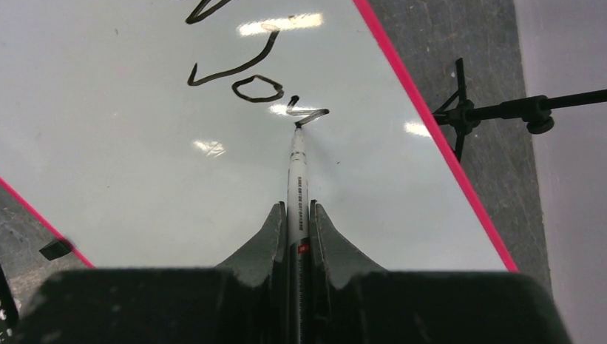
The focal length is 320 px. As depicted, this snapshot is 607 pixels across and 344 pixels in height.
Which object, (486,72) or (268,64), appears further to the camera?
(486,72)

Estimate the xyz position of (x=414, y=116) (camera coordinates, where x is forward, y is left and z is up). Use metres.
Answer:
(0.175, -0.061, 0.030)

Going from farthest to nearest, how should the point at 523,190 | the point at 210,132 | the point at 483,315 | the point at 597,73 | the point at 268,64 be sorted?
the point at 523,190
the point at 597,73
the point at 210,132
the point at 268,64
the point at 483,315

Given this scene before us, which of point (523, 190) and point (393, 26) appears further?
point (523, 190)

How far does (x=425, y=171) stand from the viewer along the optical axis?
0.610 ft

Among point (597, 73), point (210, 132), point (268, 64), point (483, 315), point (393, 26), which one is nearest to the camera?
point (483, 315)

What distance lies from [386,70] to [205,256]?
0.185 metres

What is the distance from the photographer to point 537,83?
0.517 metres

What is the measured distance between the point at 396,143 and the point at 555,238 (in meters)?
0.547

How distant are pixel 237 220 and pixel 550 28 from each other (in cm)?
56.3

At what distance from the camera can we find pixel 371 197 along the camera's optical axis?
0.199m

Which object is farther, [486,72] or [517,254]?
[517,254]

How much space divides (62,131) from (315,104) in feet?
0.588

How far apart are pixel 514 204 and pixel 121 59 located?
0.567 meters

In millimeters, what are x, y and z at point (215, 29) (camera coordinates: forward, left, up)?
(176, 49, 78)

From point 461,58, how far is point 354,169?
359 mm

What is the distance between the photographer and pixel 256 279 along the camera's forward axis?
0.215 feet

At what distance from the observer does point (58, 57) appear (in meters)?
0.200

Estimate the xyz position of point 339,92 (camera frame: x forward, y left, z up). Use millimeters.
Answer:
(177, -20, 44)

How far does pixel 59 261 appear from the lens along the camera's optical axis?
0.952 ft

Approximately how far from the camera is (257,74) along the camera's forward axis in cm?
18.1

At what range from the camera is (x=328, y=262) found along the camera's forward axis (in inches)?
3.17

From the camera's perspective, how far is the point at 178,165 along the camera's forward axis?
0.214 metres
